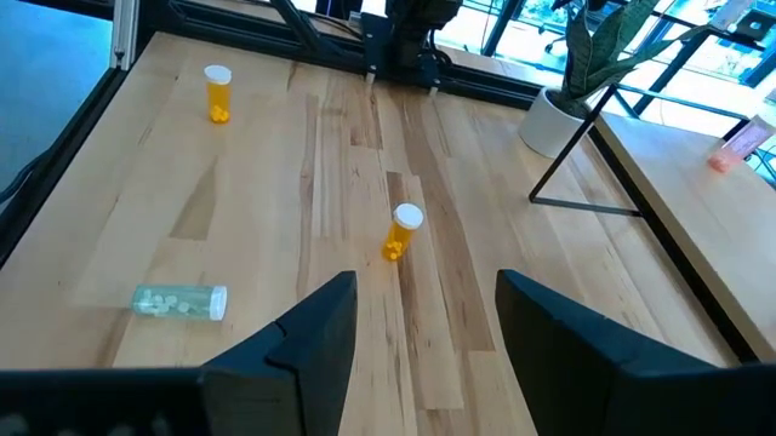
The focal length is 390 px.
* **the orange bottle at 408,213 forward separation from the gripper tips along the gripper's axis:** 247 millimetres
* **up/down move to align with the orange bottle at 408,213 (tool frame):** 67 millimetres down
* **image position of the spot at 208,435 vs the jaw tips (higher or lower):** lower
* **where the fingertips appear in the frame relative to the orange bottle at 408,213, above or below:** below
